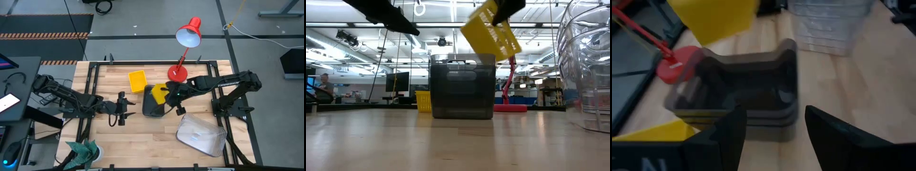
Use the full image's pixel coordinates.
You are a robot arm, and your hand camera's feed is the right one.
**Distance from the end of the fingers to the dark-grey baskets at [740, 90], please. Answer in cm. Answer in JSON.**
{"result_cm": 26.1}

